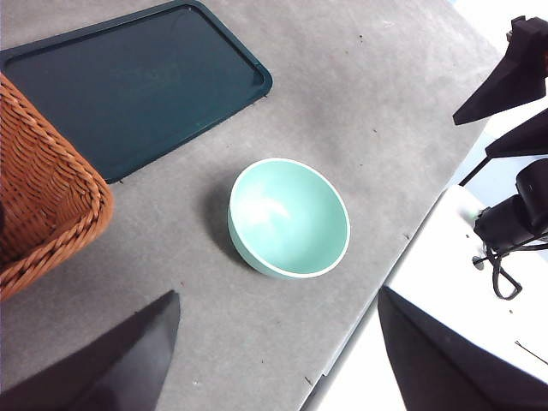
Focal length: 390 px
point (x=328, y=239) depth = 39.0 cm
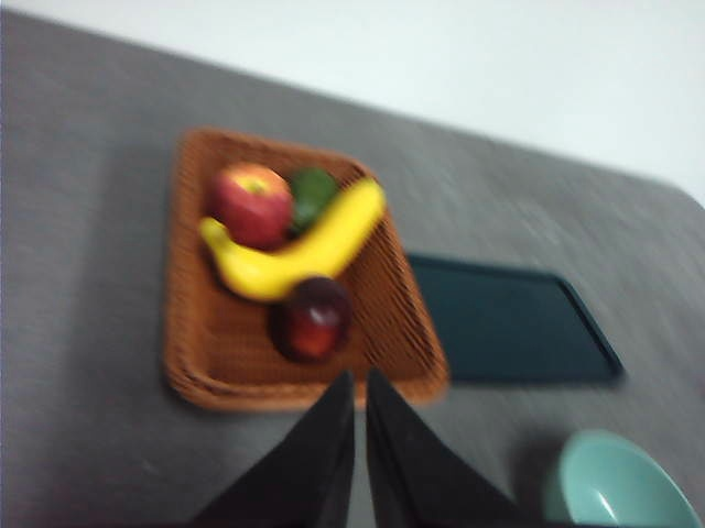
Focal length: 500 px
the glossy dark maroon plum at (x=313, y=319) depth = 35.2 cm
